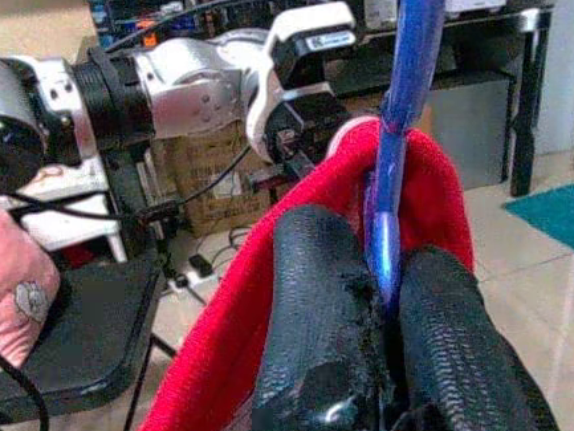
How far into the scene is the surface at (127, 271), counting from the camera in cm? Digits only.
105.0
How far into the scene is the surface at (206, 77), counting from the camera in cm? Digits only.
35.4
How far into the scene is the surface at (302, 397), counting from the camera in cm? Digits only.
5.7
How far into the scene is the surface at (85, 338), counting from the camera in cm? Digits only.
91.8
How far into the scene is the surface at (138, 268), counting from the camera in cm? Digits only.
105.5
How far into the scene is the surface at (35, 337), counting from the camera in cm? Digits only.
91.0
